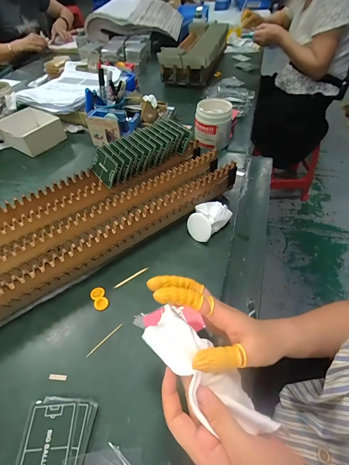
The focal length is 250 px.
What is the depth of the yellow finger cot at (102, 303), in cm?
39.1
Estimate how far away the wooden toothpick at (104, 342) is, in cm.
35.6
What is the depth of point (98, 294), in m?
0.402
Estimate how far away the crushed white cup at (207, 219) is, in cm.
47.1
